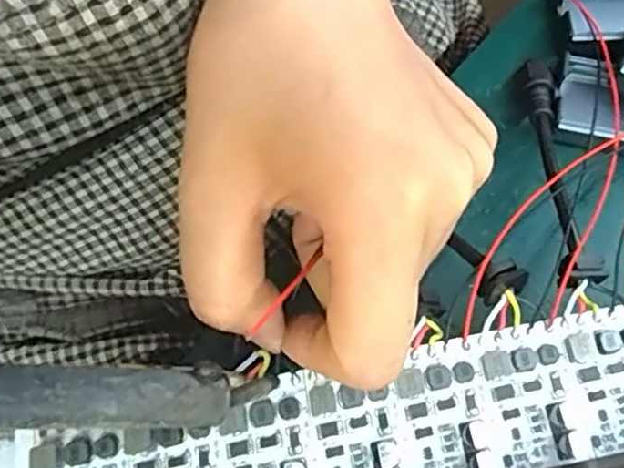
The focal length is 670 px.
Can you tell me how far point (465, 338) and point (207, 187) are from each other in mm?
82

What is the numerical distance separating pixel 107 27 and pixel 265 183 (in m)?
0.06

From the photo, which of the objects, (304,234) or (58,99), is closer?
(304,234)

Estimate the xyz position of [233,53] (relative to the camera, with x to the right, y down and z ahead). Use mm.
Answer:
(-18, -44, 160)

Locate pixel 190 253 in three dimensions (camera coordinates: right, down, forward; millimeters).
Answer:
(-29, 4, 169)

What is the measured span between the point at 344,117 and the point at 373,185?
0.057 ft

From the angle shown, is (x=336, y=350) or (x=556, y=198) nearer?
(x=336, y=350)

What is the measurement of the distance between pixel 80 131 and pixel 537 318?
14.8 centimetres

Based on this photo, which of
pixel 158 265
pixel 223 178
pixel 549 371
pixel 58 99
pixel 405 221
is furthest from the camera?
pixel 158 265

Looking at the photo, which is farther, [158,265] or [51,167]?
[158,265]

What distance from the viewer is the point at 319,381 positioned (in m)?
0.19

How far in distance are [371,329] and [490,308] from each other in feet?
0.18

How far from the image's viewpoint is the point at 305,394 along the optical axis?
18.6 centimetres

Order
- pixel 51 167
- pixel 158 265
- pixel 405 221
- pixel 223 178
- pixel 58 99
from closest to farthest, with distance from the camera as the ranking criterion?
1. pixel 405 221
2. pixel 223 178
3. pixel 58 99
4. pixel 51 167
5. pixel 158 265

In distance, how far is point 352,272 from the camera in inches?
5.64

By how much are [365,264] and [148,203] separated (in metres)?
0.19

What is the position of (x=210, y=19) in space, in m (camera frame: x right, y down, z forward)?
(-0.025, -0.055, 0.170)

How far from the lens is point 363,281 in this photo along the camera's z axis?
0.468 ft

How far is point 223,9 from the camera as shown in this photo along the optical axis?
16.8 cm

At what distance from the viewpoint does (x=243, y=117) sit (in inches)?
6.10

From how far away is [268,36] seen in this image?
15.8 centimetres

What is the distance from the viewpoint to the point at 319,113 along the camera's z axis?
5.72 inches

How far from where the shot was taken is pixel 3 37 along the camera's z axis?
15.8 centimetres
